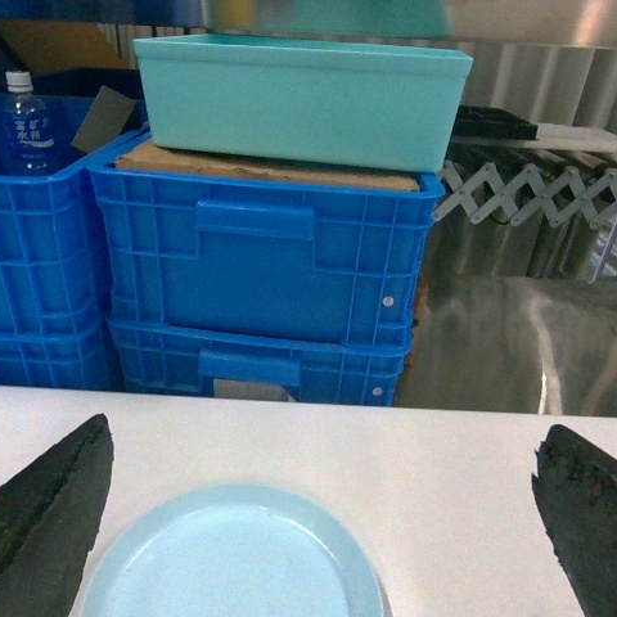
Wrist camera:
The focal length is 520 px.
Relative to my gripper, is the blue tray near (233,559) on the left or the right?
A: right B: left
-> B
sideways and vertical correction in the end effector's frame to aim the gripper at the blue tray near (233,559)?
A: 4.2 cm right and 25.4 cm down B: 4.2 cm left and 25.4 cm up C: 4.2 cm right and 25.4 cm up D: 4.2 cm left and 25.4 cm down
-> D
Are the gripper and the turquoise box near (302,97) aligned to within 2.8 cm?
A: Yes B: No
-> A
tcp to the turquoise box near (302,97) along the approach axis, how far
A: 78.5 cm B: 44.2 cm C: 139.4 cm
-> B
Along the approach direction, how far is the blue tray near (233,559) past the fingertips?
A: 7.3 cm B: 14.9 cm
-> B
